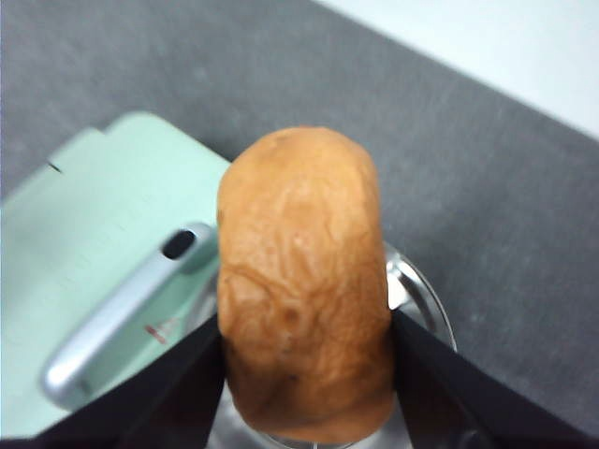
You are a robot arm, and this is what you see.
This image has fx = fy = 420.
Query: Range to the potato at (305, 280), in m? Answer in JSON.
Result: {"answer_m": 0.099}
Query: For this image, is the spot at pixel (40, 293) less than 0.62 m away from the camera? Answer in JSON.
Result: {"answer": true}
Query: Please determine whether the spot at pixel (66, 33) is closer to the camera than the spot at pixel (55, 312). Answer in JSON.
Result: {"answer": false}
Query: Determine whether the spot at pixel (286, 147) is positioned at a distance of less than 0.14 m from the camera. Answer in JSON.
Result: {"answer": true}
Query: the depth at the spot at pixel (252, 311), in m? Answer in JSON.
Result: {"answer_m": 0.102}
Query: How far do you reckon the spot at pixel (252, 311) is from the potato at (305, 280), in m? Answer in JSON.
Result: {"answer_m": 0.015}
